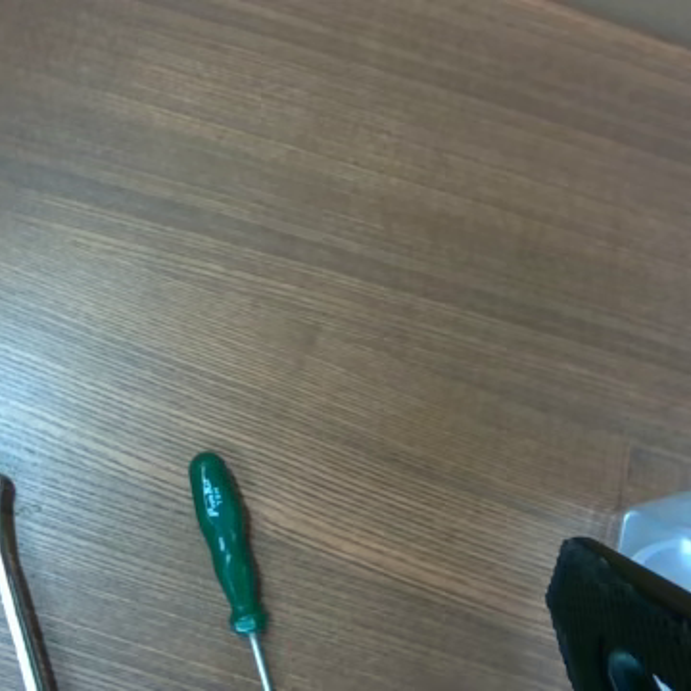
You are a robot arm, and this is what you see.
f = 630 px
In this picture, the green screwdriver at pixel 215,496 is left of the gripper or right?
Left
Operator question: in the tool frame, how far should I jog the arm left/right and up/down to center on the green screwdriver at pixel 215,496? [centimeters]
Left 1.9 centimeters, down 9.6 centimeters
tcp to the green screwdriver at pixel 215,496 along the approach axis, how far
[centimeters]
13.3 centimeters
